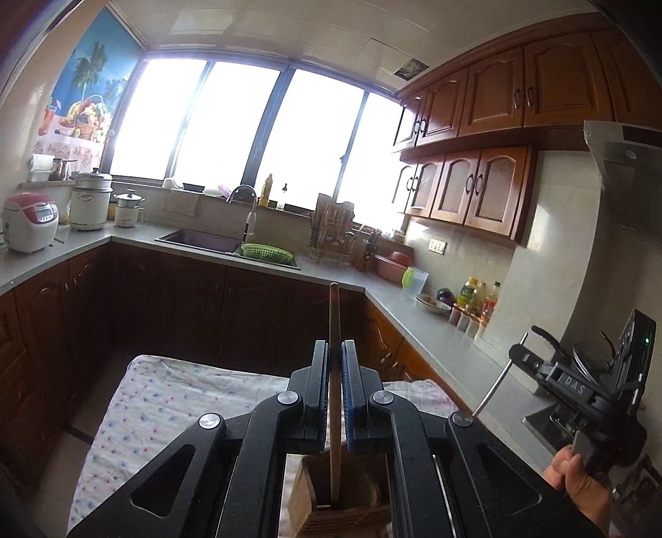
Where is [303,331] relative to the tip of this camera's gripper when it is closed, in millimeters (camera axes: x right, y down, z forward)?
(-170, 222, 1198)

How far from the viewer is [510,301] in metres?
0.81

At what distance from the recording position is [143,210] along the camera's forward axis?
1226mm

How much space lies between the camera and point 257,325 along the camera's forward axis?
125.8 centimetres

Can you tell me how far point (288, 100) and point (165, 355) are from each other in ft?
6.35

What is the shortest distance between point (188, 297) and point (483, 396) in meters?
1.29

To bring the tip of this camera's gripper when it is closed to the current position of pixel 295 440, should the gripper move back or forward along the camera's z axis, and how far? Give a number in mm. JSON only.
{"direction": "back", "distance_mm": 68}

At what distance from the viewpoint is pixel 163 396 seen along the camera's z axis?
1.159 ft

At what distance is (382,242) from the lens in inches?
73.82

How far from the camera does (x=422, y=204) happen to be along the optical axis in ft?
4.71

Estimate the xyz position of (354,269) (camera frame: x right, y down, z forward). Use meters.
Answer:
(0.127, -0.089, 1.658)

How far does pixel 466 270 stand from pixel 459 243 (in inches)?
7.73

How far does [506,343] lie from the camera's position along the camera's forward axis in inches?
31.14

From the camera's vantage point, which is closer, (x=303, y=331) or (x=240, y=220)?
(x=303, y=331)

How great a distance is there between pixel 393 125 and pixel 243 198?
128.5 centimetres

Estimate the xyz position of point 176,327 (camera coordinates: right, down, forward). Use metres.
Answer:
(-0.840, 0.236, 1.146)

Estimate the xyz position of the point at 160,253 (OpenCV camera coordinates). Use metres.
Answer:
(-0.845, -0.146, 1.019)

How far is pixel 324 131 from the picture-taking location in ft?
5.57

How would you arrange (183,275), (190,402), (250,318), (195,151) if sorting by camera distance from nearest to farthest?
(190,402) < (183,275) < (250,318) < (195,151)

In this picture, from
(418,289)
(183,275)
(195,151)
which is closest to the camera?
(183,275)

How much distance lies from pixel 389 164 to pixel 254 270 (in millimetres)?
1410

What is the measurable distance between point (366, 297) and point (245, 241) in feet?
2.62

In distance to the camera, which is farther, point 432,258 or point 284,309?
point 432,258

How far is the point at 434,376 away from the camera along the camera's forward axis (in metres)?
0.72

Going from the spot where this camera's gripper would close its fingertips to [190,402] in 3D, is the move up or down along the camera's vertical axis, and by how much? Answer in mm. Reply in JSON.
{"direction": "down", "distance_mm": 182}

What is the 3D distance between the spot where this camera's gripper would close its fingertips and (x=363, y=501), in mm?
211

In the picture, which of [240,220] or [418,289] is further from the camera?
[240,220]
